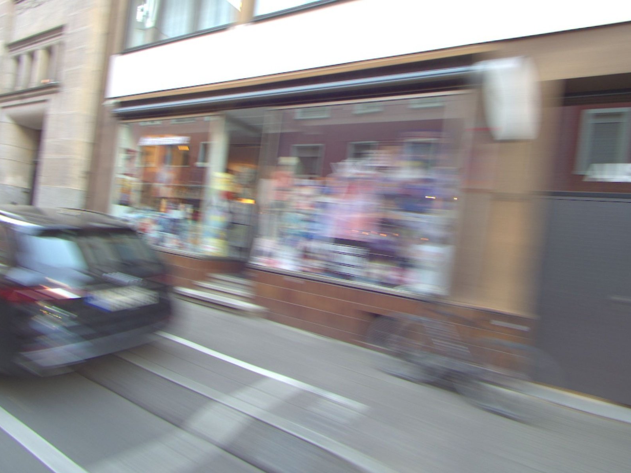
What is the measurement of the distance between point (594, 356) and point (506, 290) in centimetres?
116

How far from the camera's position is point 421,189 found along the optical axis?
5.74 metres

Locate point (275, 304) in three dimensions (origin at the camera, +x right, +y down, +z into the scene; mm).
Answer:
(-637, 1022, 6068)

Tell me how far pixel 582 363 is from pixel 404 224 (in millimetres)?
2686

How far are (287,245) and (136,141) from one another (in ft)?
16.5

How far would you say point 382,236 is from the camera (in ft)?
18.4

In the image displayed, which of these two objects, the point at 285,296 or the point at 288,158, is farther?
the point at 288,158

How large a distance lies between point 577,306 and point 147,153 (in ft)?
31.8

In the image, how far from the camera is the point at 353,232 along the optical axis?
565cm

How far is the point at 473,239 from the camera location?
477 centimetres

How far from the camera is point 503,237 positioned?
4633 mm

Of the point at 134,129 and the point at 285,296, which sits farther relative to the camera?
the point at 134,129

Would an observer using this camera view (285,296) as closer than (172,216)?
Yes

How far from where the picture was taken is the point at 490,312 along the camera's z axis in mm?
4168

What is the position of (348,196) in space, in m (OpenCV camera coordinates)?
(0.49, -0.57, 5.79)

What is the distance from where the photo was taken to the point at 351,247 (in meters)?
5.63

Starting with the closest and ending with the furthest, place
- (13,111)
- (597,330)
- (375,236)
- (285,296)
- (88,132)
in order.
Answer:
(597,330) → (375,236) → (285,296) → (88,132) → (13,111)

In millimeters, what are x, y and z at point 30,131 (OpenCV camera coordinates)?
(-8375, -2960, 11376)

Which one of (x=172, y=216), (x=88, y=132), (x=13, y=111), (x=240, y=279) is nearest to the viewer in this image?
(x=240, y=279)

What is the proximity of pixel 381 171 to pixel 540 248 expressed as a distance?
2.40 metres

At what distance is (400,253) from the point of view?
5.82 m

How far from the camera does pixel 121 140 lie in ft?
28.4

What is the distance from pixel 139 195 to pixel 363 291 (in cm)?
673
